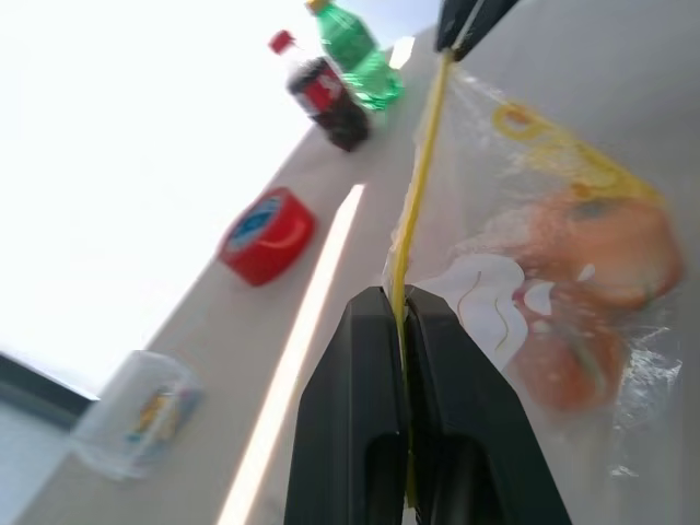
the spot at pixel (304, 404) vs the spot at pixel (658, 271) nearer: spot at pixel (304, 404)
camera-to-spot at pixel (257, 510) distance (millimeters): 265
viewer distance to the spot at pixel (158, 224) (millimeters): 792
sensor-to-spot at pixel (128, 208) distance (millimeters): 763
distance from camera to the spot at pixel (348, 312) (millimeters): 81
measured depth of the spot at pixel (493, 374) (millimeters): 67
